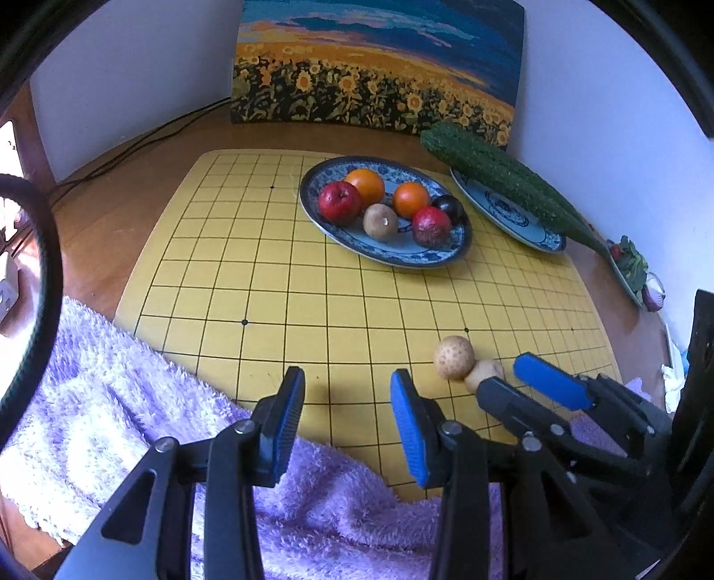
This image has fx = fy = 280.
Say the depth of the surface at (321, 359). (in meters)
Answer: 0.143 meters
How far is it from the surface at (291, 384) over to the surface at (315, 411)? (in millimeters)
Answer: 34 millimeters
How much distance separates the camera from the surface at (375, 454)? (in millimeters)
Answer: 120 millimeters
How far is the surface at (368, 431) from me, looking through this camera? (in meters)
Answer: 0.126 meters
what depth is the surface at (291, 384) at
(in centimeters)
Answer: 10.2 centimeters
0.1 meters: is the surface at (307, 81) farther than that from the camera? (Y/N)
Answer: Y
